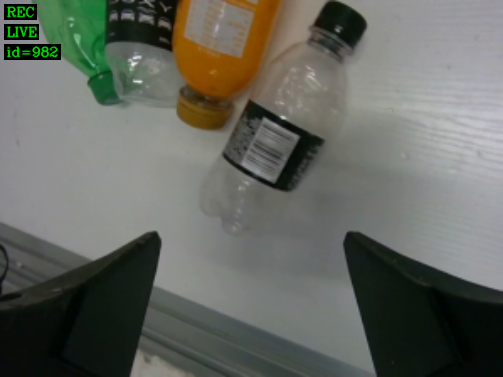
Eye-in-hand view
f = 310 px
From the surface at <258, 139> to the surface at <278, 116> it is 1.8 cm.
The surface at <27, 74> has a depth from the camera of 34.7 cm.
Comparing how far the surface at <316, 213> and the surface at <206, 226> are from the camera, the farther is the surface at <206, 226>.
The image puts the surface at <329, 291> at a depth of 23.9 cm.
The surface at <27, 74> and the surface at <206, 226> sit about 27.9 cm from each other.
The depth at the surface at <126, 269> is 11.2 cm.
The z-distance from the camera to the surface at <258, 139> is 18.4 cm.
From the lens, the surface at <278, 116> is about 17.9 cm away.
